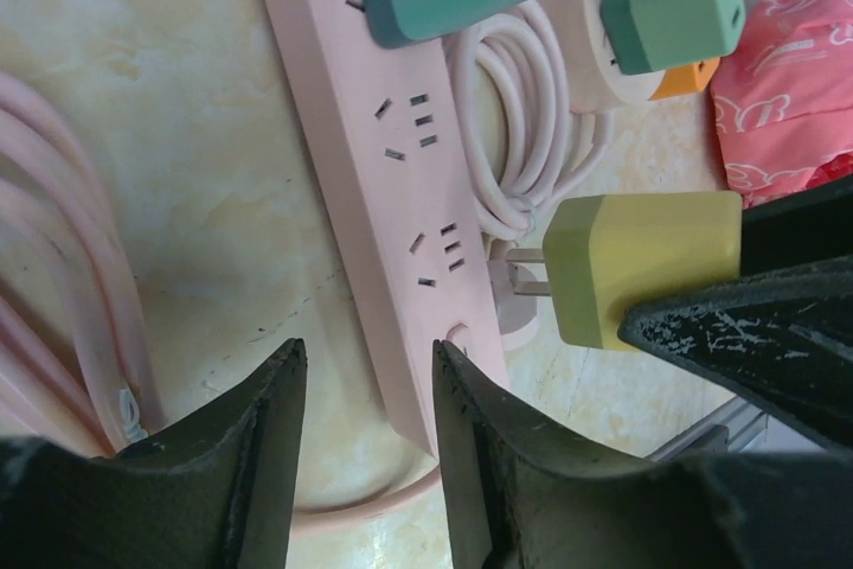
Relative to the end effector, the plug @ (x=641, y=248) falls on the right.
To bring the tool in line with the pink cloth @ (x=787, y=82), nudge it right.
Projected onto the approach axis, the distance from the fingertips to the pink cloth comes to 0.27 m.
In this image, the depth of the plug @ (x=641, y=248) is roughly 0.12 m.
